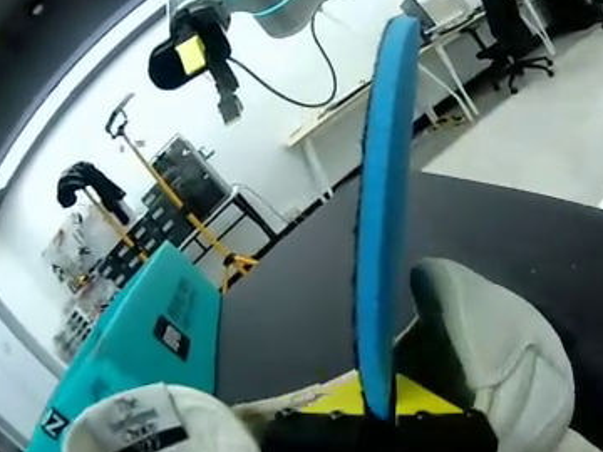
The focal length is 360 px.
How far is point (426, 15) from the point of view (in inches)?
101.41

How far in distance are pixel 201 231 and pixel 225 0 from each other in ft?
7.21

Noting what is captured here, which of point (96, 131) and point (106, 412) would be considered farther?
point (96, 131)

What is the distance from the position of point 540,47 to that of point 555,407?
398.2 centimetres

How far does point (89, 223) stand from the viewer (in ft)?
9.18

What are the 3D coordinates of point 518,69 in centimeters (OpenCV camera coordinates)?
(191.0, -152.0, 259.1)

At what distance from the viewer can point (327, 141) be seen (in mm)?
3114

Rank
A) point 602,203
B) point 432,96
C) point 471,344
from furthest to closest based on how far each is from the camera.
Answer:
point 432,96 → point 602,203 → point 471,344

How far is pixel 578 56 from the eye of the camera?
87.40 inches

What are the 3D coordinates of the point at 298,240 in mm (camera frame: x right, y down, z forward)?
(-5, 25, 626)

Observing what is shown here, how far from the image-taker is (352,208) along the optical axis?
0.57 meters

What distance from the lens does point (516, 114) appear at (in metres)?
2.19

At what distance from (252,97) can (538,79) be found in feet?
8.29

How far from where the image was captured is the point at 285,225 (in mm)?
3226

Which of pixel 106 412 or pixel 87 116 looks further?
pixel 87 116

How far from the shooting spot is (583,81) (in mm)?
1868

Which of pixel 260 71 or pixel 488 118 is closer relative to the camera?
pixel 488 118

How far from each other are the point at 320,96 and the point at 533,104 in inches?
70.31

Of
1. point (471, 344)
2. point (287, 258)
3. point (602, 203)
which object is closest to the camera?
point (471, 344)

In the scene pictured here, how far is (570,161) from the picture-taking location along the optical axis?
54.76 inches

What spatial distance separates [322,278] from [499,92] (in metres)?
3.21

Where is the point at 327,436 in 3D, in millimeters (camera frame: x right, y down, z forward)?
(4, 49, 72)

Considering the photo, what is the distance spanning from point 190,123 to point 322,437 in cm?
310.6
